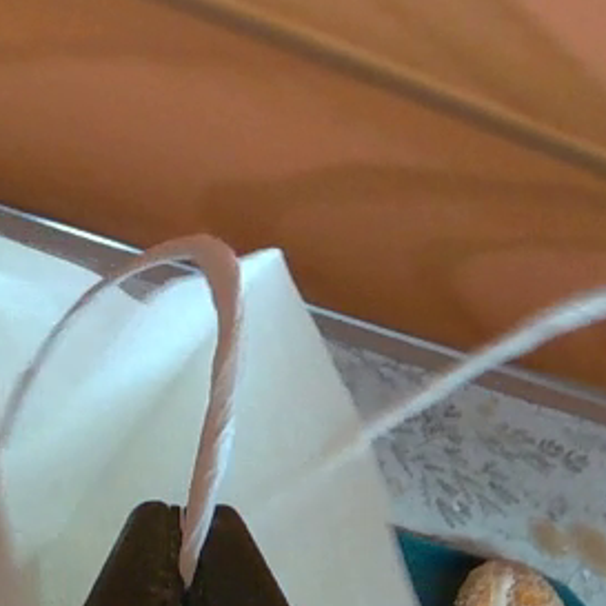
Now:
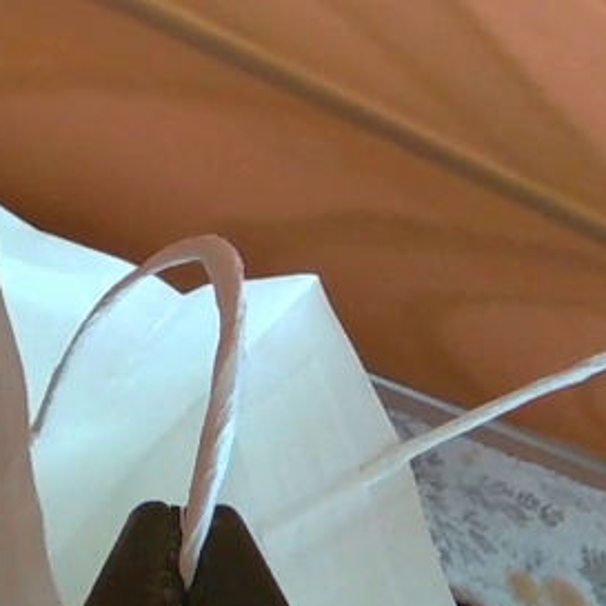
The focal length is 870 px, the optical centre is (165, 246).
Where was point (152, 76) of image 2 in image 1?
[131, 40]
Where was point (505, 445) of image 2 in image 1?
[524, 392]
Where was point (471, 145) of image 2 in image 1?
[470, 88]
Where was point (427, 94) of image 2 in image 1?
[419, 38]
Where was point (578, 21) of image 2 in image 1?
out of view
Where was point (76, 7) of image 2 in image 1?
out of view
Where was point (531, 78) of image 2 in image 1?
[528, 14]
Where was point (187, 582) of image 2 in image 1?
on the gripper
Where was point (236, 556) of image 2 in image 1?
on the gripper
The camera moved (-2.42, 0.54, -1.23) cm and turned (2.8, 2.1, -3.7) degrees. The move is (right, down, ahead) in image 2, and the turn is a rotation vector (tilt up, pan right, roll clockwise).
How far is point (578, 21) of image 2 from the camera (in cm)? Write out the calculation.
In image 1: out of view, so can't triangulate
Depth by eye ≈ 50.6 cm
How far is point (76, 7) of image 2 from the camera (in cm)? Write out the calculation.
In image 1: out of view, so can't triangulate
Depth by eye ≈ 51.5 cm
